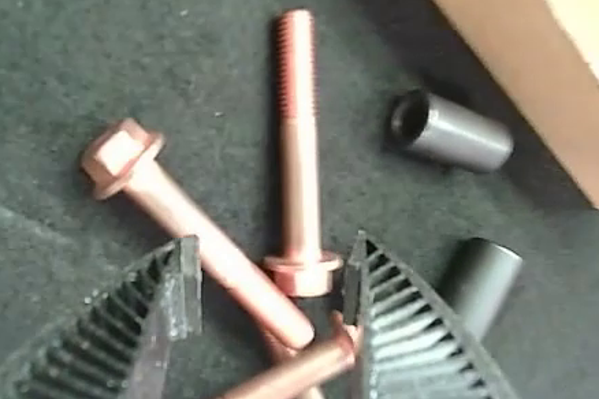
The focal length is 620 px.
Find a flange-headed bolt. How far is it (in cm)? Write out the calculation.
Pixel: (296, 144)
Edge pixels: (277, 22), (305, 295)
Size in the image = √((305 − 277)² + (295 − 22)²) = 274 px
True size ≈ 8.1 cm
Depth = focal length × true size ÷ size in the image = 620 × 8.1 ÷ 274 = 18.3 cm
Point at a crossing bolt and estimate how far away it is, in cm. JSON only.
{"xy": [193, 216], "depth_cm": 16.0}
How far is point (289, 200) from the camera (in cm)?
17.7
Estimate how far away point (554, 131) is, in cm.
21.9
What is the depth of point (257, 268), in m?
0.172
